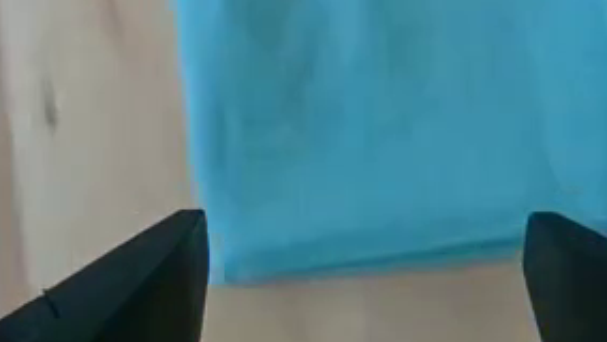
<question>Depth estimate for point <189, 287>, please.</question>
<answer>It's 9.7 cm away.</answer>
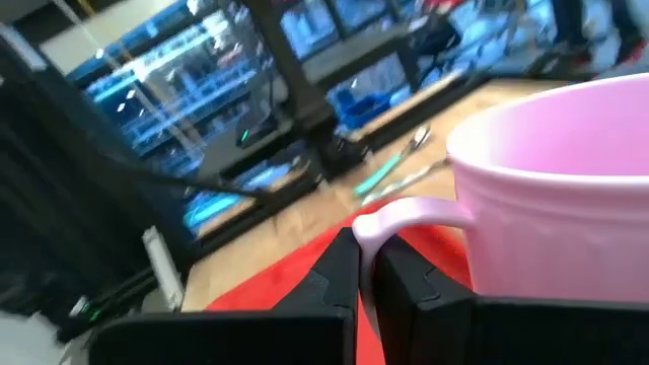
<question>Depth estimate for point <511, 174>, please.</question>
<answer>It's 7.6 cm away.</answer>
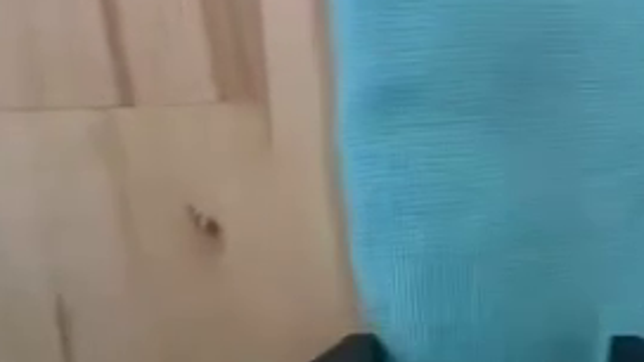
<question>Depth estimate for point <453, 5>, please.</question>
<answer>It's 11.5 cm away.</answer>
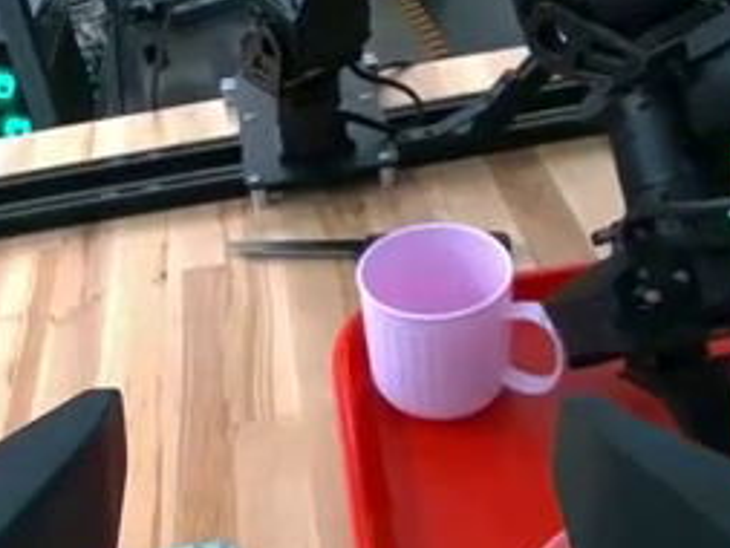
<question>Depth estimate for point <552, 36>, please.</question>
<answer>It's 47.4 cm away.</answer>
